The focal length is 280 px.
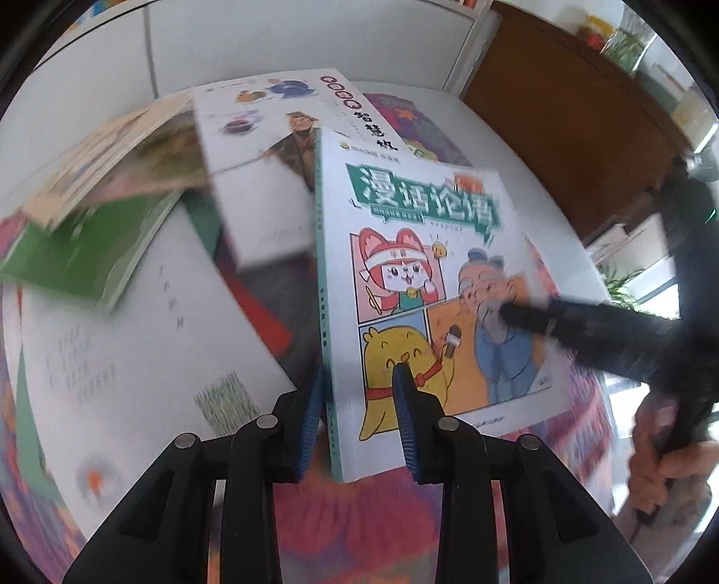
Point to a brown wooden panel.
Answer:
[562,112]

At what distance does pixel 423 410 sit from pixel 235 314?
4.21 inches

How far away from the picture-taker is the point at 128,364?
0.326 ft

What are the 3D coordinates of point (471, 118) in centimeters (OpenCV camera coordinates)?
(18.8, -29.8, 35.3)

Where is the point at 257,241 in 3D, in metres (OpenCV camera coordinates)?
(-0.052, -0.030, 0.135)

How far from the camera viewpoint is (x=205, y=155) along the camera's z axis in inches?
5.76

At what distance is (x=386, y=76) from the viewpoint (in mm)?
339

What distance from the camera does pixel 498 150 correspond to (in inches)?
12.64

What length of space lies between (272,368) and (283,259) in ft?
0.21

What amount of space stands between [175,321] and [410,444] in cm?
12.6

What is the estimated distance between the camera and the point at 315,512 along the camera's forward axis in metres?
0.11

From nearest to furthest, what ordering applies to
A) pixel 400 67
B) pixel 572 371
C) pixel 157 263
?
pixel 157 263 → pixel 572 371 → pixel 400 67

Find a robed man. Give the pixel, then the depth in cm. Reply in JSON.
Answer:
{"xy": [301, 150], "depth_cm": 17.4}

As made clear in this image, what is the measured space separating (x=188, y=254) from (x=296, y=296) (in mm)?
72

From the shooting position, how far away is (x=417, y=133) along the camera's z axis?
0.828 feet

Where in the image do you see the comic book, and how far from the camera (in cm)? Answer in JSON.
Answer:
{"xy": [427, 269], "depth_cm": 16.2}

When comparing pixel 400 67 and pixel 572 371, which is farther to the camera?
pixel 400 67

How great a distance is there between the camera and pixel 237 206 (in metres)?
0.14

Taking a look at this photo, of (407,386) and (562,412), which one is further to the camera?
(562,412)

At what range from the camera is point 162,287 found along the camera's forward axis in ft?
0.41
